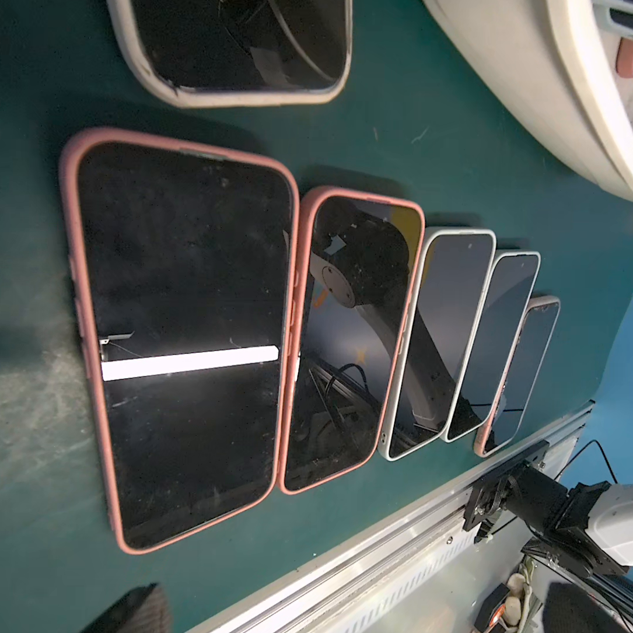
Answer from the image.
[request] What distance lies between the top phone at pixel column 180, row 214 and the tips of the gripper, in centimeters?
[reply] 12 cm
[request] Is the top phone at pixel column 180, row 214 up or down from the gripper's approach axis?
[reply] Up
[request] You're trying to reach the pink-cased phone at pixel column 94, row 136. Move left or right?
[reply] Left
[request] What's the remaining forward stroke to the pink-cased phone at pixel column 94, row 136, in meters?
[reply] 0.06 m
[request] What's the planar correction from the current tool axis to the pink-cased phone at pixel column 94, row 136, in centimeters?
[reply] 7 cm left; 9 cm up
